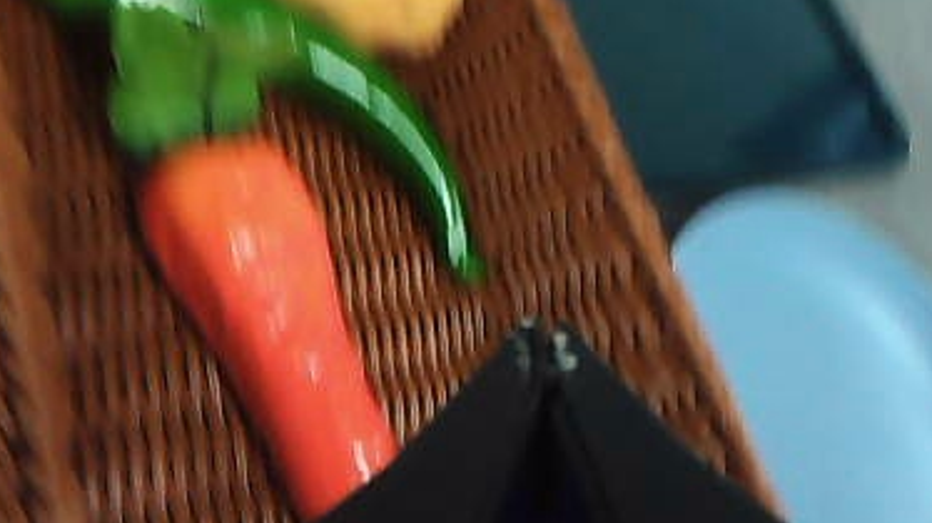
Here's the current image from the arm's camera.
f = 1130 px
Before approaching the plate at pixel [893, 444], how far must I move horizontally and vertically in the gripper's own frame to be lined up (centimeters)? Right 14.1 centimeters, down 20.7 centimeters
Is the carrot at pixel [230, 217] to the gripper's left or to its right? Left
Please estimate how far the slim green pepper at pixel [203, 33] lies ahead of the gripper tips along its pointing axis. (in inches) 8.0 inches
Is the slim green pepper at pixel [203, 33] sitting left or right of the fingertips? Left
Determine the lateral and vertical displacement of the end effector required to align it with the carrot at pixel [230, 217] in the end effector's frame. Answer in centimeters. Left 7.9 centimeters, down 4.8 centimeters
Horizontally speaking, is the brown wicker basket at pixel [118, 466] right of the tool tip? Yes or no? No
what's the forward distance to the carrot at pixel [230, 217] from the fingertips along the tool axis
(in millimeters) 146 millimeters
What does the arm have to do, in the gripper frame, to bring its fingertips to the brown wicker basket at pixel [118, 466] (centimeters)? Left 10.4 centimeters, down 10.2 centimeters, forward 11.6 centimeters
